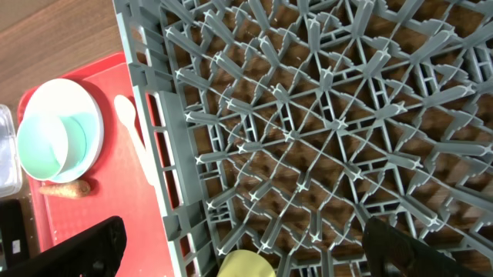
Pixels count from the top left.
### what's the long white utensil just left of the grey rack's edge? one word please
spoon

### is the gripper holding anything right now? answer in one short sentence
no, the gripper's jaws look open with nothing held between them.

### After going 20 cm forward, am I still short of the point seen at (246,265)?
Nope

### pointing at the point seen at (246,265): required horizontal and vertical move
0.2 cm to the right, 20.2 cm down

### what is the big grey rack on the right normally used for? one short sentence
it's normally used for holding dishes while they're washed or dried.

